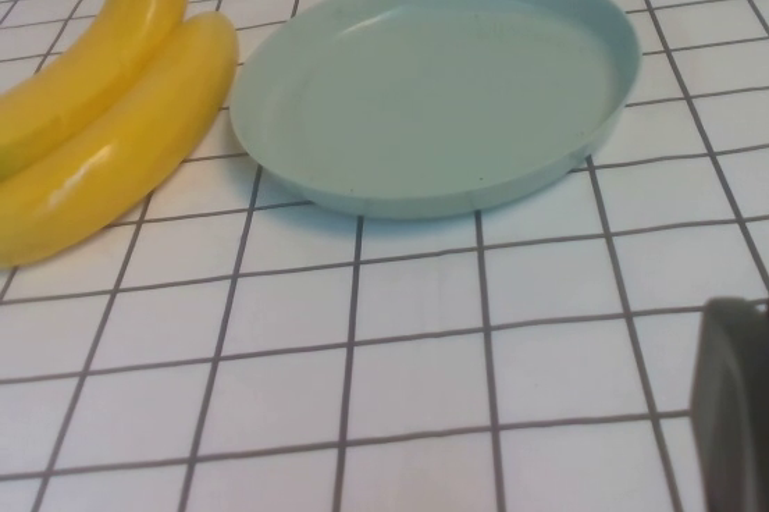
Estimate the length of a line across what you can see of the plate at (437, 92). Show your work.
Actual size ≈ 18.5 cm
Opposite edges: (234, 124), (639, 61)
Apparent size = √((639 − 234)² + (124 − 61)²) = 410 px
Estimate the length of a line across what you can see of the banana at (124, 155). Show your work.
Actual size ≈ 3.7 cm
Opposite edges: (94, 121), (152, 187)
Apparent size = √((152 − 94)² + (187 − 121)²) = 88 px
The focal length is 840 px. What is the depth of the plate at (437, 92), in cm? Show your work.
Depth = focal length × actual size / apparent size = 840 × 18.5 / 410 = 37.9 cm
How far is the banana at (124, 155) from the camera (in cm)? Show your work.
Depth = focal length × actual size / apparent size = 840 × 3.7 / 88 = 35.3 cm
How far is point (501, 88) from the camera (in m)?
0.397
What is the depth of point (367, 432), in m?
0.267
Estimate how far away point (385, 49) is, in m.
0.438
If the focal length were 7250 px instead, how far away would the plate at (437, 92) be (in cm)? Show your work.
Depth = focal length × actual size / apparent size = 7250 × 18.5 / 410 = 327.1 cm
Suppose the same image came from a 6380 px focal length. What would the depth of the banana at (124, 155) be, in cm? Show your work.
Depth = focal length × actual size / apparent size = 6380 × 3.7 / 88 = 268.2 cm
